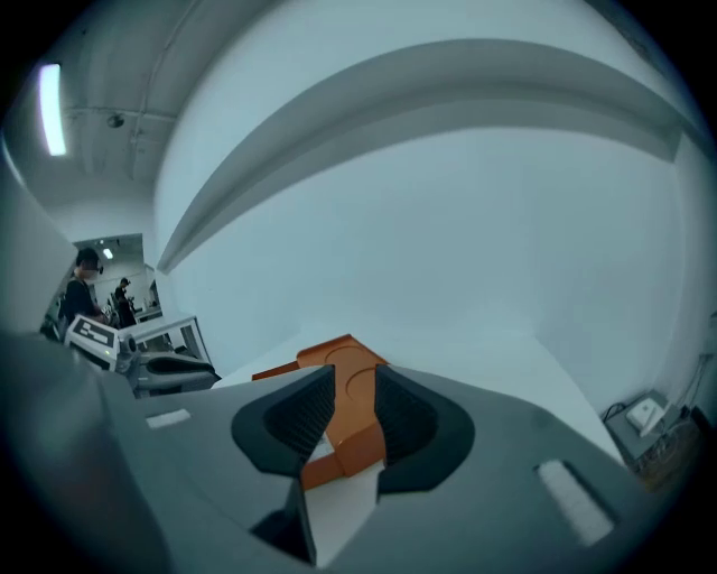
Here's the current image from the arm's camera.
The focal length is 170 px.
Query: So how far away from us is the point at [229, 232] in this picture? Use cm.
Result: About 73.1 cm
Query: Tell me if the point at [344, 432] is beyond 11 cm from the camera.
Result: Yes
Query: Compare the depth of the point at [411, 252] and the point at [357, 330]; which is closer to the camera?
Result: The point at [411, 252]
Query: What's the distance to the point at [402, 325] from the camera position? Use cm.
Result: About 47.4 cm
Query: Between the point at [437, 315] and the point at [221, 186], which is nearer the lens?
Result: The point at [437, 315]
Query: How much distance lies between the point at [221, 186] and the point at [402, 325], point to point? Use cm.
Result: About 94.0 cm
